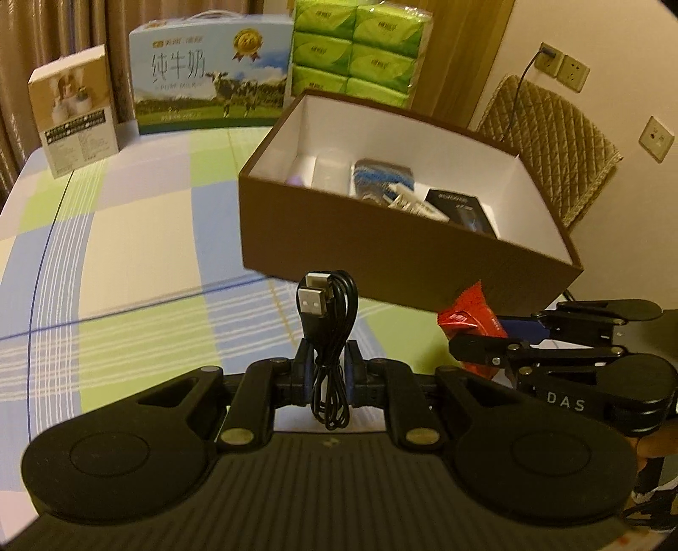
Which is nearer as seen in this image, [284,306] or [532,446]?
[532,446]

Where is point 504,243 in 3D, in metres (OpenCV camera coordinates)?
(0.146, -0.023, 0.238)

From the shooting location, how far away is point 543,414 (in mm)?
59

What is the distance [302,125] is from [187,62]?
22.7 centimetres

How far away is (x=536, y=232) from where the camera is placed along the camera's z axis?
340mm

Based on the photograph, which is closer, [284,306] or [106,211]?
[284,306]

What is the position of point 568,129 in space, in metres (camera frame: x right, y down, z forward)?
(0.618, -0.365, 0.586)

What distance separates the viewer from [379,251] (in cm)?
27.1

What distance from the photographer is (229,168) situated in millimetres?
429

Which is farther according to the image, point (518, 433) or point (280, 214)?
point (280, 214)

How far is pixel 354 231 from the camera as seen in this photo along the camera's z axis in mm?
258

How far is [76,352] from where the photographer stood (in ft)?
0.736

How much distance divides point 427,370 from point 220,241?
260mm

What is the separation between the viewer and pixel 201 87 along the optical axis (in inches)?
16.93

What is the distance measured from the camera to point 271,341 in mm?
280

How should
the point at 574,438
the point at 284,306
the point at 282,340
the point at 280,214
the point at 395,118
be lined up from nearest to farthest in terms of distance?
1. the point at 574,438
2. the point at 280,214
3. the point at 282,340
4. the point at 284,306
5. the point at 395,118

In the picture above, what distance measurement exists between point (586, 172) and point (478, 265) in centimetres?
63.9

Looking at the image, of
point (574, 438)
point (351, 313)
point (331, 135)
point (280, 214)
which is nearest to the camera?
point (574, 438)

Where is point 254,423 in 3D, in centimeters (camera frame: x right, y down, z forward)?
(-1.8, 3.5, 6.5)

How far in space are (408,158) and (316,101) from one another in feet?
0.528

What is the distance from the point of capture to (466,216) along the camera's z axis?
37.2 cm

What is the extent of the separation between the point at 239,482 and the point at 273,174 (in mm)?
338

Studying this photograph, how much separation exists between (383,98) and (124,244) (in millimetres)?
532
